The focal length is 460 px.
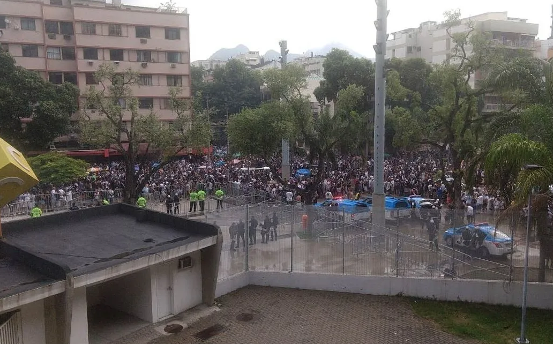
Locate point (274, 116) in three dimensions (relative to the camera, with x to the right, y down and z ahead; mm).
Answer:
(-85, -2526, 20646)

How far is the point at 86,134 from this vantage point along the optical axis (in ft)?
73.6

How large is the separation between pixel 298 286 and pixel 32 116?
27.8m

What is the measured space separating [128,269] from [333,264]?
21.0 ft

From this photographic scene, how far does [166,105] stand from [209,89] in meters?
16.9

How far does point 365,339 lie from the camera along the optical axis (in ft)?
36.2

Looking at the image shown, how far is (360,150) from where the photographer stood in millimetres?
37226

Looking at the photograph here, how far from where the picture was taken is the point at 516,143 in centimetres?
1109

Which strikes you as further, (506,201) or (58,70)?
(58,70)

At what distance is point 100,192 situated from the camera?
24974 millimetres

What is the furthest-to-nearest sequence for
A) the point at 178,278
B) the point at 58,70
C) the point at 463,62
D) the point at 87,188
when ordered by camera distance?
the point at 58,70 > the point at 87,188 > the point at 463,62 > the point at 178,278

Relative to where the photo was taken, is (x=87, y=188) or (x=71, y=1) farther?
(x=71, y=1)

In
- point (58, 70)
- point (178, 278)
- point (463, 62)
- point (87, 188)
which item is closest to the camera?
point (178, 278)

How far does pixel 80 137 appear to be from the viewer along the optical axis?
23.6m

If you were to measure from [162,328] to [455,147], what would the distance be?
1670cm

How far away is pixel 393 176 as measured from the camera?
30.3 meters

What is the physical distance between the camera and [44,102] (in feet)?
108

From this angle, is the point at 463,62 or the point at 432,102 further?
the point at 432,102

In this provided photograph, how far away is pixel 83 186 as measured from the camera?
2696 centimetres

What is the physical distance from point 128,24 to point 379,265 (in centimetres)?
3586

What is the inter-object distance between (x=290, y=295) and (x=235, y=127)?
379 inches

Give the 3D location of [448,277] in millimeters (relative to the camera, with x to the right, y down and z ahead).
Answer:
(4999, 3056, 13334)

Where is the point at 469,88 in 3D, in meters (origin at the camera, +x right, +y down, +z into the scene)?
(9.07, -3.92, 21.61)
